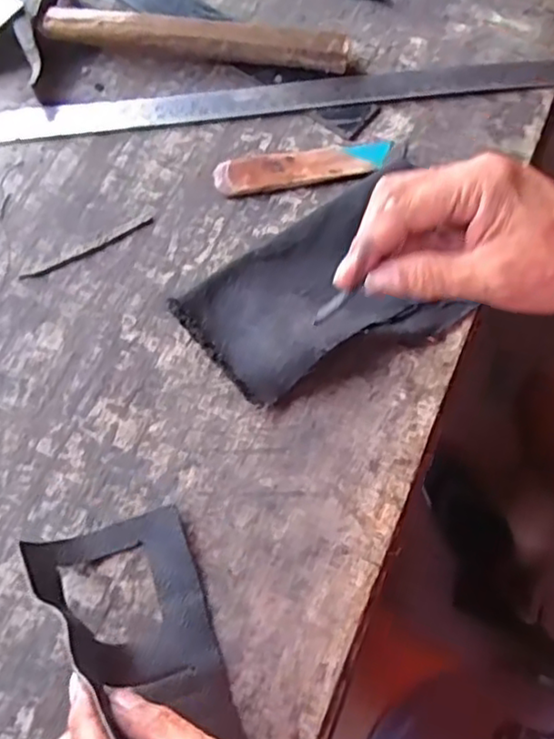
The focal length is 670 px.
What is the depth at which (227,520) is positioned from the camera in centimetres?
37.3

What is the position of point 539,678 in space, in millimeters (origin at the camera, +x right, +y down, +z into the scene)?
(311, 364, 787)

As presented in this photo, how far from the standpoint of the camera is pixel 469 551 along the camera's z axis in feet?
3.50

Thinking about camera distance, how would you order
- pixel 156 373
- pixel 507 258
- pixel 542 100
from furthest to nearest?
1. pixel 542 100
2. pixel 156 373
3. pixel 507 258

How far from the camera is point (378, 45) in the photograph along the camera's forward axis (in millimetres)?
508

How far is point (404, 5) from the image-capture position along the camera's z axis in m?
0.52

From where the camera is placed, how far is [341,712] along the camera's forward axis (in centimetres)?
53.8

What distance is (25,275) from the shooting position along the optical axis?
1.409 ft

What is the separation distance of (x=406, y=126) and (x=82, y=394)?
0.29 m

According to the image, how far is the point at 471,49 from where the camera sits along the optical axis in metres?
0.51

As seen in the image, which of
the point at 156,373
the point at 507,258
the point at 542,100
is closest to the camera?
the point at 507,258

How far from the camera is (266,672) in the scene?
346 millimetres

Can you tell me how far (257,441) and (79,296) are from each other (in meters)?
0.15

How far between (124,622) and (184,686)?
45mm

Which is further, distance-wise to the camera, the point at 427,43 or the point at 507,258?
the point at 427,43

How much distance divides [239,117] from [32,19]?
0.17 meters

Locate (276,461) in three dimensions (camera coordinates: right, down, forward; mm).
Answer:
(0, 53, 386)

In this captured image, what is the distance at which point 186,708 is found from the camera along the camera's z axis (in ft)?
1.10

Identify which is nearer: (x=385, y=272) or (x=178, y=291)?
(x=385, y=272)

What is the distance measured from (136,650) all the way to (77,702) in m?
0.05

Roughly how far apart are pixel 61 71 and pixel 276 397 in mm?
296

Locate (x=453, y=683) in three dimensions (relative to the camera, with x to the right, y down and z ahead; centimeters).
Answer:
(13.6, 24.1, 51.5)

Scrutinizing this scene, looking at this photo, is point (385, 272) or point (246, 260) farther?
point (246, 260)
